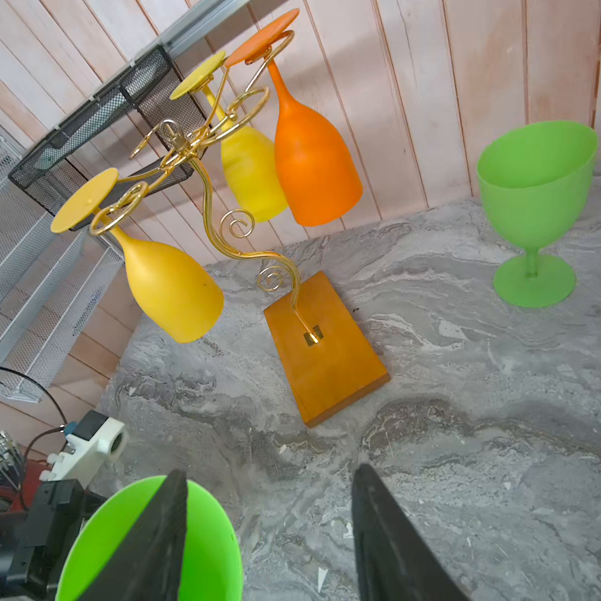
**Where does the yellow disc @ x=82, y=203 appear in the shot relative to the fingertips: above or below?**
above

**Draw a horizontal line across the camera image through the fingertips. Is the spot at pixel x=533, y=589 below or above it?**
below

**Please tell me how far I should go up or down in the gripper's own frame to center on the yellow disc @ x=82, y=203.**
22 millimeters up

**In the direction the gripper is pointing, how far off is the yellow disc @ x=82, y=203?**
roughly 244 millimeters

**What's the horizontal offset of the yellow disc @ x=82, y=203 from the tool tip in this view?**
168 millimeters left

